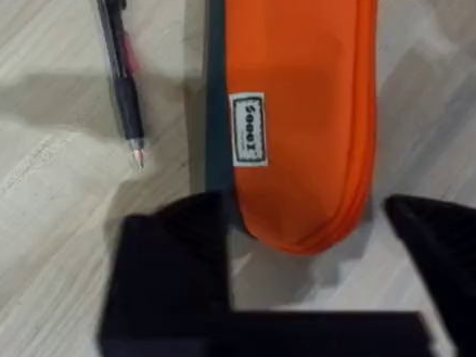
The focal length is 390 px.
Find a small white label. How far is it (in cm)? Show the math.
Location: (249, 153)
Edges: (246, 92), (250, 166)
Size in pixels = sqrt((250 - 246)^2 + (166 - 92)^2) = 74 px
Actual size ≈ 3.7 cm
Depth = focal length * actual size / size in pixels = 390 * 3.7 / 74 = 19.5 cm
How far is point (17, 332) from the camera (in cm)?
21.8
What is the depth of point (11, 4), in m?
0.209
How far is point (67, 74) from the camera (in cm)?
21.8
